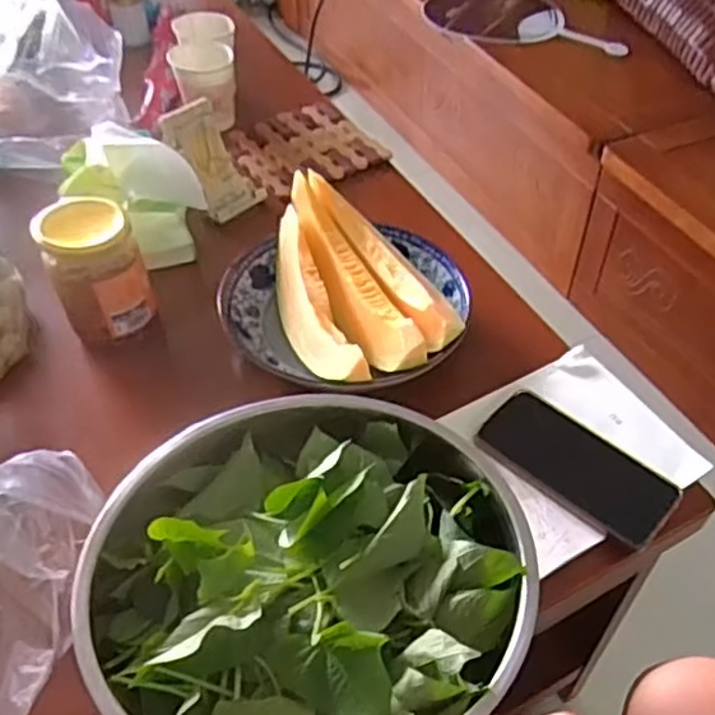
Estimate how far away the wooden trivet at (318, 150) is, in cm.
89.0
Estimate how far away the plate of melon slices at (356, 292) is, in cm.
68.3
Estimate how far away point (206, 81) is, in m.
0.861
